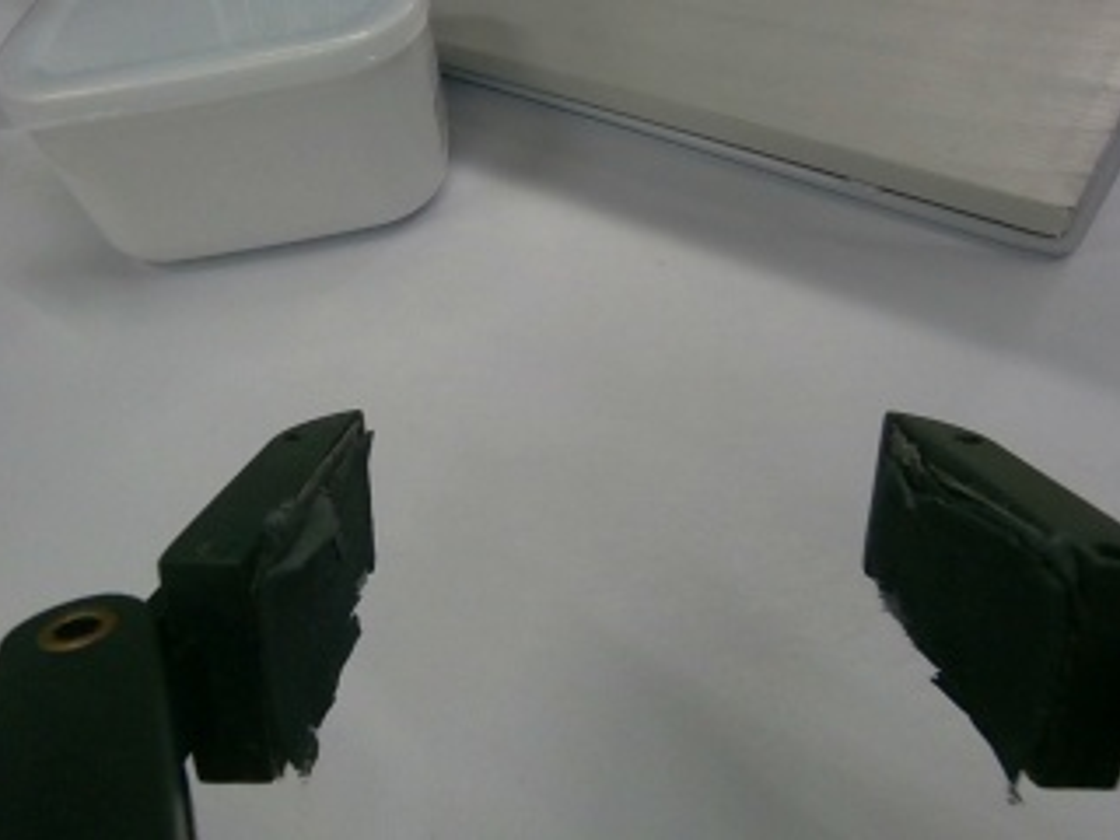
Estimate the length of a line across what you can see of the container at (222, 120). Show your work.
True span: about 11.7 cm
Edge pixels: (15, 131), (446, 131)
Span in the image = 446 - 15 = 431 px
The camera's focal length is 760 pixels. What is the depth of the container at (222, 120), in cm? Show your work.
Depth = focal length * true span / span in the image = 760 * 11.7 / 431 = 20.6 cm
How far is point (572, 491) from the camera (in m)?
0.182
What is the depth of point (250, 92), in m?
0.201
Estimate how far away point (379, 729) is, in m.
0.151
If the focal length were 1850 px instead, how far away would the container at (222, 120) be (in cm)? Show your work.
Depth = focal length * true span / span in the image = 1850 * 11.7 / 431 = 50.2 cm
